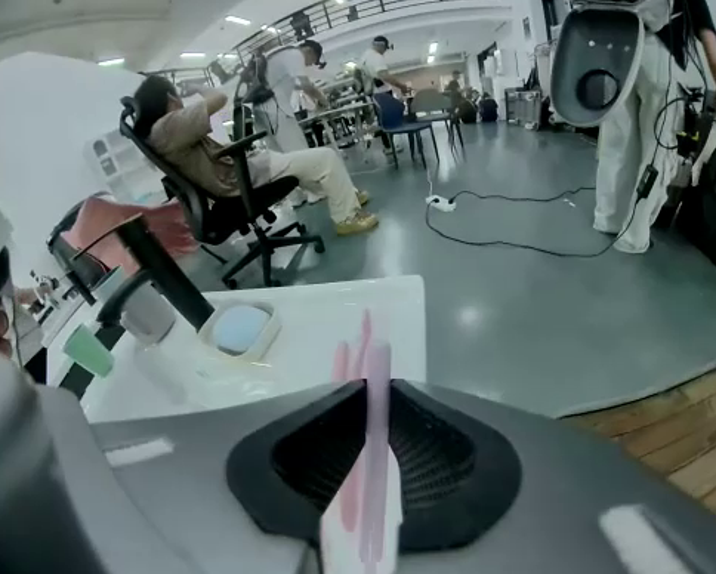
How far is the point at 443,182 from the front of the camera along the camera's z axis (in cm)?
163.1

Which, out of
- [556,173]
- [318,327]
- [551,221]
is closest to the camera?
[318,327]

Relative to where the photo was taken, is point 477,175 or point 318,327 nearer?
point 318,327

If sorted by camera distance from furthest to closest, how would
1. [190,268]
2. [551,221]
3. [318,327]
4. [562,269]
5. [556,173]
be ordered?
[190,268]
[556,173]
[551,221]
[562,269]
[318,327]

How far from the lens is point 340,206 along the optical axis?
129.5 cm

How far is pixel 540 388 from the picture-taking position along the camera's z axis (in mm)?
495

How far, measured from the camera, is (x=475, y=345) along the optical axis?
0.66 meters

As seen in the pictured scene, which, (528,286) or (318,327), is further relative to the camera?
(528,286)

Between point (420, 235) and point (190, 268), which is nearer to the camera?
point (420, 235)

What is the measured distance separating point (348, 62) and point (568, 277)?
6746 mm

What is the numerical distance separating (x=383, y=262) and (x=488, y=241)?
1.759ft

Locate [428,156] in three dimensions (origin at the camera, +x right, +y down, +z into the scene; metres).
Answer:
(0.820, -1.561, 2.332)

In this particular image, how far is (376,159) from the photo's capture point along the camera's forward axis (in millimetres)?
2793

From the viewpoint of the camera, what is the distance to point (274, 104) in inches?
54.00

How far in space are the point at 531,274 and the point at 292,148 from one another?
188.1 cm

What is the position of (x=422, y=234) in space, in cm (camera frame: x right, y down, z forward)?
(35.4, -29.0, 118.3)

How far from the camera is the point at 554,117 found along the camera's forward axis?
2.15 metres

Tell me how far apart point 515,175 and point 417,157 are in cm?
127.2

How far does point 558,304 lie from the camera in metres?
0.63

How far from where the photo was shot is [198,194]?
0.87 m

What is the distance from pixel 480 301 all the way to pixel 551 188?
1212 millimetres

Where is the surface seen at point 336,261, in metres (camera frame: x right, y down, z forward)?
(-0.120, -0.142, 1.233)

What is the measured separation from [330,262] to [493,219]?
95.4 centimetres
